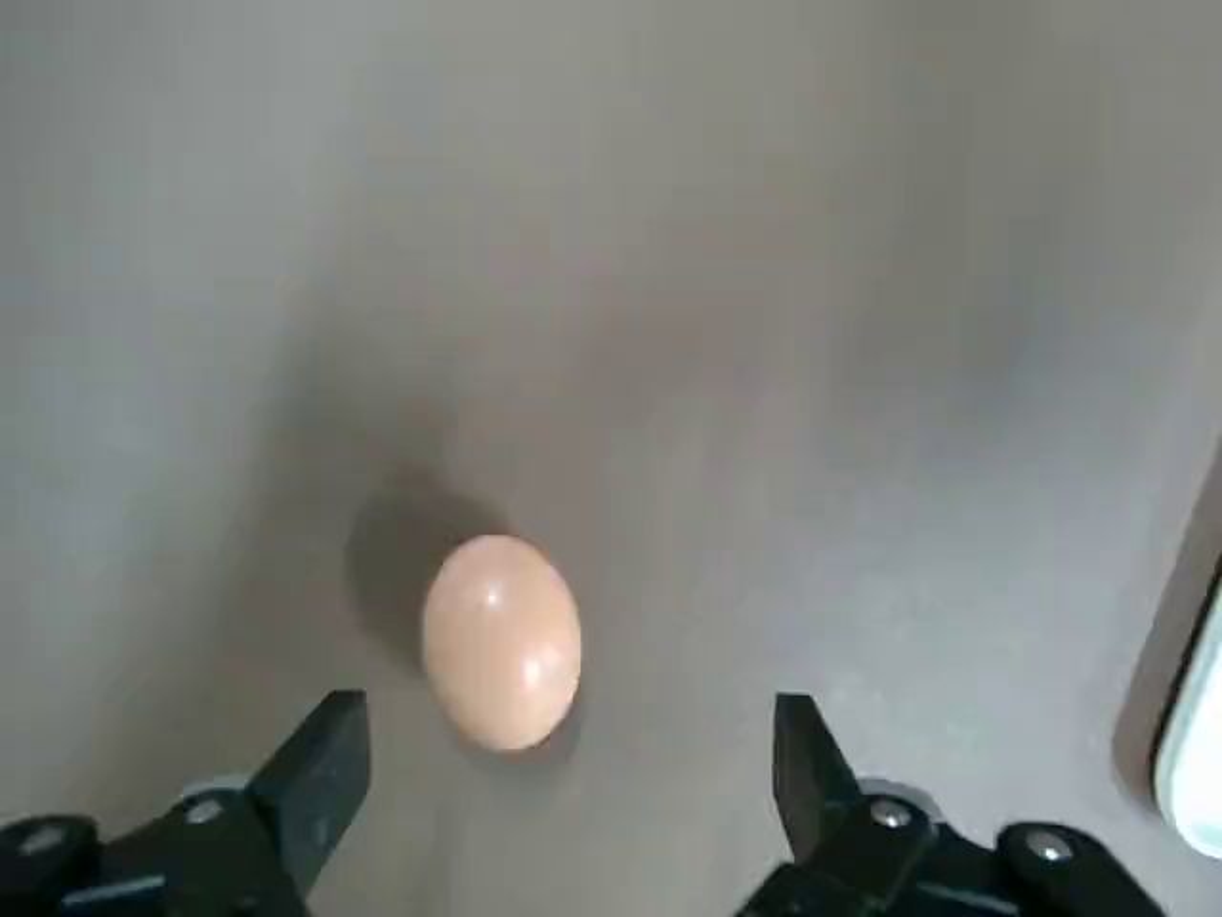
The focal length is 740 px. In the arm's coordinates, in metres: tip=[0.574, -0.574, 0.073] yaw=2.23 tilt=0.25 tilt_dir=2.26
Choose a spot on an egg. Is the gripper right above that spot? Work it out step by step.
Egg: pixel (503, 629)
Where the gripper would land: (559, 673)
Gap right in the image ≈ -0.013 m
Gap up in the image ≈ 0.011 m
Image right, in the arm's axes = (cos(yaw), sin(yaw)) = (cos(2.23), sin(2.23)) = (-0.612, 0.790)
Image up, in the arm's axes = (-sin(yaw), cos(yaw)) = (-0.790, -0.612)
Move = gap right · image right + gap up · image up = -0.013 · (-0.612, 0.790) + 0.011 · (-0.790, -0.612) = (-0.001, -0.017) m
Goal = tip + move = (0.574, -0.574) + (-0.001, -0.017) = (0.573, -0.591) m
Distance to move = √((-0.001)² + (-0.017)²) = 0.017 m
Lined up (within 0.02 m)? 0.017 < 0.02, so yes
